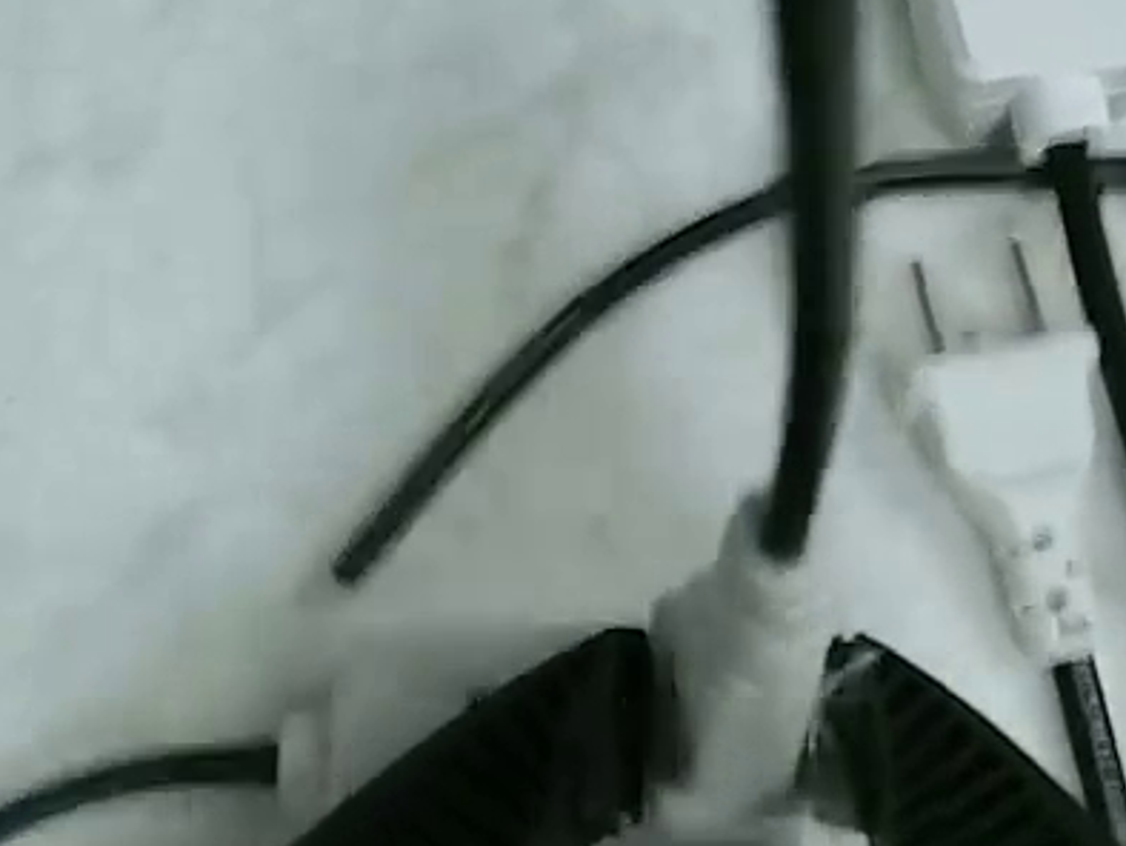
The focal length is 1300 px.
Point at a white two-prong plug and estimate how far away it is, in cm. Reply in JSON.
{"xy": [998, 415], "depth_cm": 14.3}
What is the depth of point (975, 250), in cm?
15.1
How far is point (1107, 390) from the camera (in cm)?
14.6
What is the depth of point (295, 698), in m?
0.14
